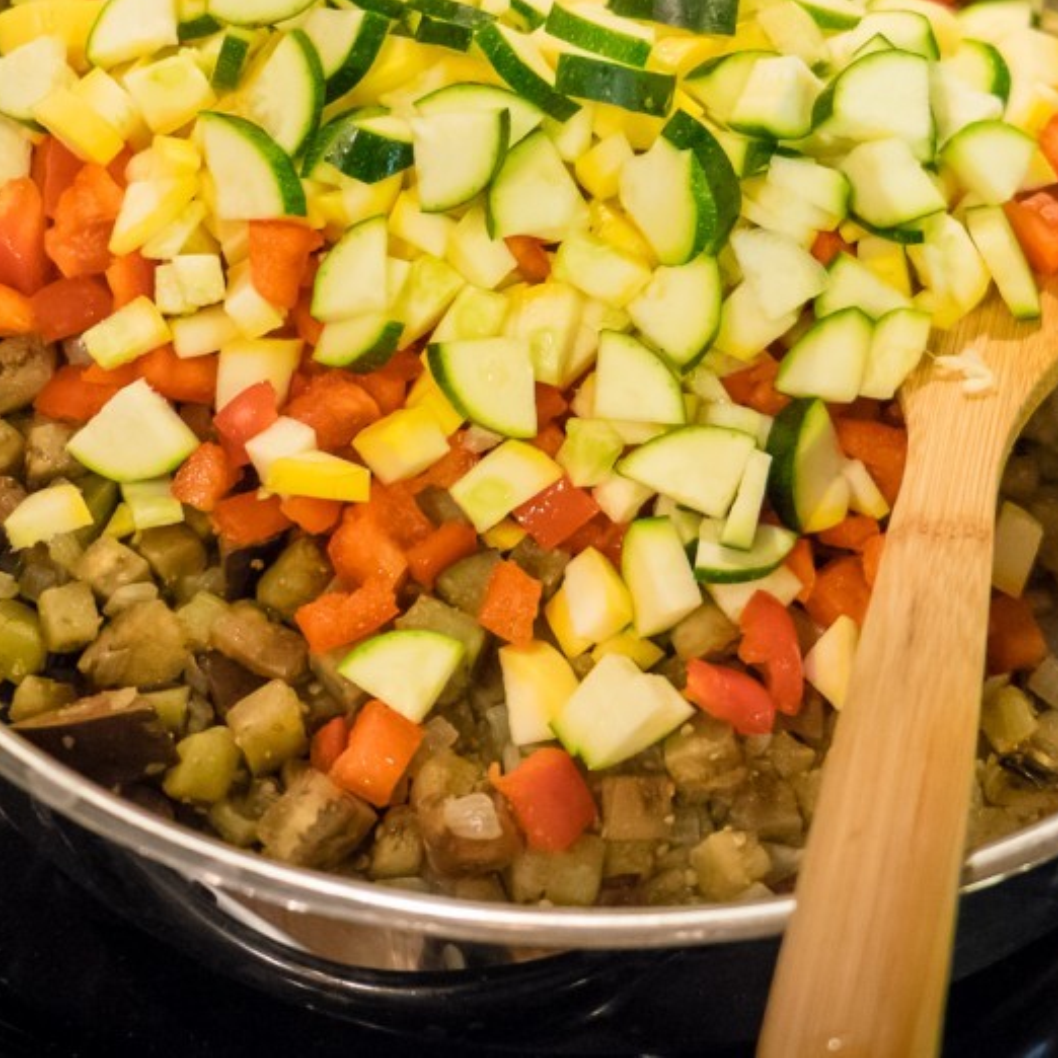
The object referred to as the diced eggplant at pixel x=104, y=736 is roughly 1 in long.
